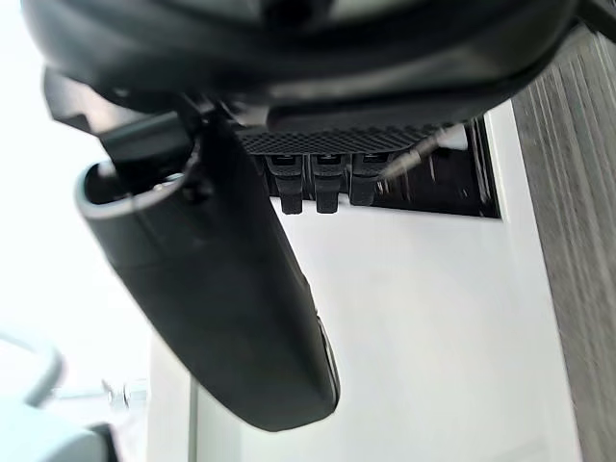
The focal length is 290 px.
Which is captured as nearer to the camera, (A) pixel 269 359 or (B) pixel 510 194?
(A) pixel 269 359

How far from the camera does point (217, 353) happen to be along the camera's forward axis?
0.062m

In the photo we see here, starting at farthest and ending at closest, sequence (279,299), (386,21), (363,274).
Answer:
(363,274) → (279,299) → (386,21)

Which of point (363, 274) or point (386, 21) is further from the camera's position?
point (363, 274)

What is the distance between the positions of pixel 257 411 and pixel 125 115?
0.072 m

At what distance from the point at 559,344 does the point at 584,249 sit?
193 mm

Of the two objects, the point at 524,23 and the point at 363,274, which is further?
the point at 363,274

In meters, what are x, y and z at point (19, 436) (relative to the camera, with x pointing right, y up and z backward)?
(-0.112, -0.078, -0.108)

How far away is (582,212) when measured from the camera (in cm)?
56.5

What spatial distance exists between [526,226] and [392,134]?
2.274ft

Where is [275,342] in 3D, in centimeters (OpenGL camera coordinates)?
(-0.7, -2.3, -6.4)

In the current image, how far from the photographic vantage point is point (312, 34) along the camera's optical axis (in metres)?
0.040

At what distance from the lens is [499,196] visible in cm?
60.1

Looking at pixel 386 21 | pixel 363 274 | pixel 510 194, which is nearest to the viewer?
pixel 386 21

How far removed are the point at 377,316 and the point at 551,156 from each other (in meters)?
0.548

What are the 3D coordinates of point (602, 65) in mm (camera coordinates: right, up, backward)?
(571, 329, -544)

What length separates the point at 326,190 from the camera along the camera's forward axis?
15.5cm

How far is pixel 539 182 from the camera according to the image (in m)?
0.641

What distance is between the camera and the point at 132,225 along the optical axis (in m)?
0.047

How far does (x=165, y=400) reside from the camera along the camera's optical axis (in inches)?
11.59

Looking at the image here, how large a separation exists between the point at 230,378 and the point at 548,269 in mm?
760

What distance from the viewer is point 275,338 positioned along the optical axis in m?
0.063
